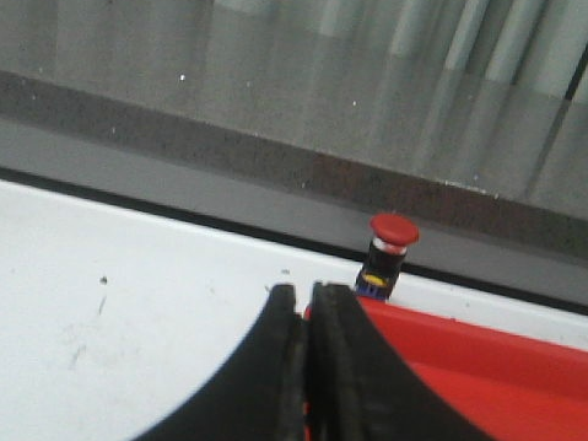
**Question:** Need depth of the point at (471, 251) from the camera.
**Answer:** 56.1 cm

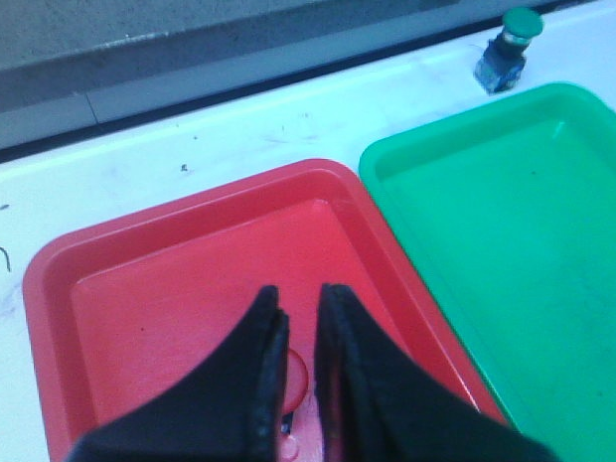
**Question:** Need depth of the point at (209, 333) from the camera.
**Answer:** 36.0 cm

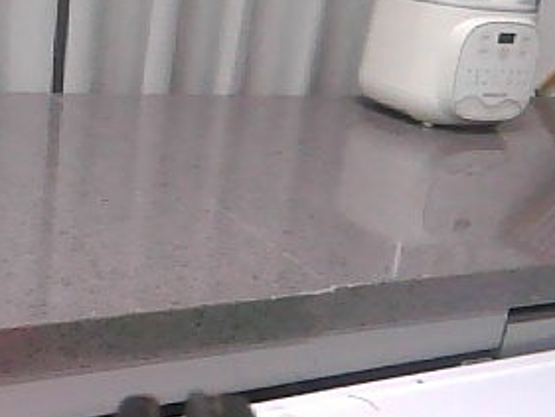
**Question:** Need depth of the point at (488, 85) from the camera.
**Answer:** 135.5 cm

